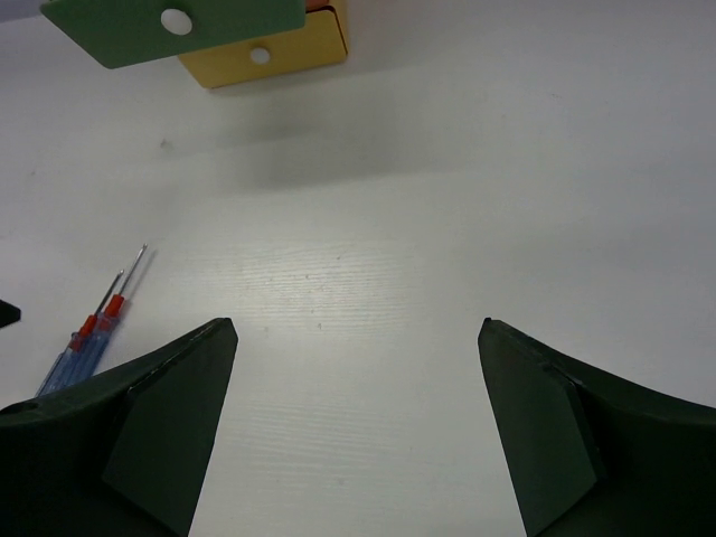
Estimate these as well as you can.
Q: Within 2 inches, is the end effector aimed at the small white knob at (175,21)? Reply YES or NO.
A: NO
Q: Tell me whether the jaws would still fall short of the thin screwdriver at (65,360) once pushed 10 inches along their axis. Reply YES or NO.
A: NO
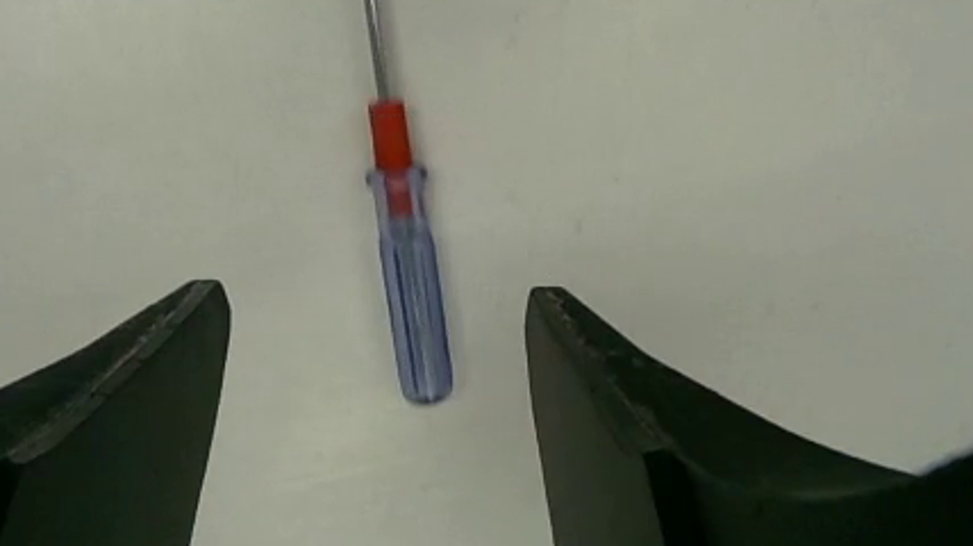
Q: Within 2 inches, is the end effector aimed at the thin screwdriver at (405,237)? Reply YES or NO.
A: NO
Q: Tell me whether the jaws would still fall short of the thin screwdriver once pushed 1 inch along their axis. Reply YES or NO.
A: YES
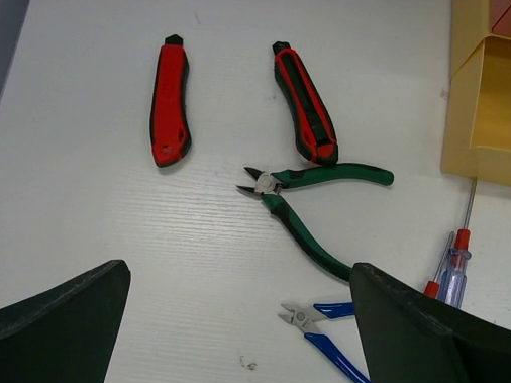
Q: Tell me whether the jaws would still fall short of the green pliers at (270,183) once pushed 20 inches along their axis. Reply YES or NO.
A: NO
